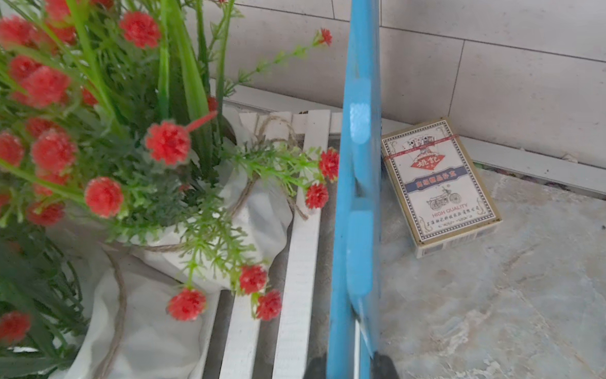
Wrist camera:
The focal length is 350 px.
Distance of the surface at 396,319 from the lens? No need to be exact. 22 centimetres
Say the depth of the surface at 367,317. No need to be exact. 7 centimetres
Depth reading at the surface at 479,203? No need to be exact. 23 centimetres
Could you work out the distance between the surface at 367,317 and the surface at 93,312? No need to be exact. 15 centimetres
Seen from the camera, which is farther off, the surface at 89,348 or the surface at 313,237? The surface at 313,237
